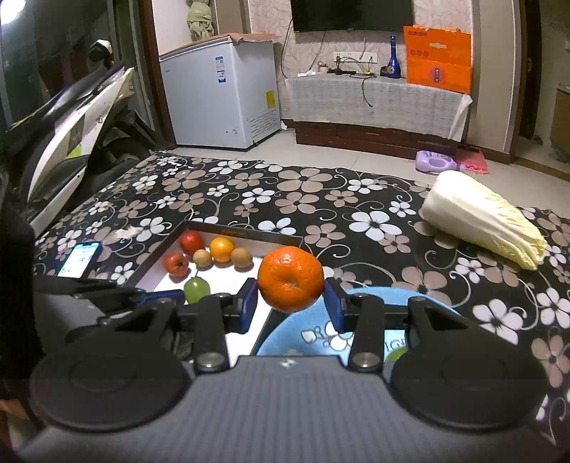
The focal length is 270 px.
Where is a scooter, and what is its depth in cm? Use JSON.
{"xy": [71, 118], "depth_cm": 77.0}
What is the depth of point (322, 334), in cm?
22.6
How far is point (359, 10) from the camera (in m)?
1.427
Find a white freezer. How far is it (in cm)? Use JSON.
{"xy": [221, 96], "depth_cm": 171.2}
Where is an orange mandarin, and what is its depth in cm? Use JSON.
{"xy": [290, 279], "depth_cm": 13.8}
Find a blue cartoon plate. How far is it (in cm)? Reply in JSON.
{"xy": [303, 331], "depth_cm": 22.2}
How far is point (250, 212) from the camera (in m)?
0.428
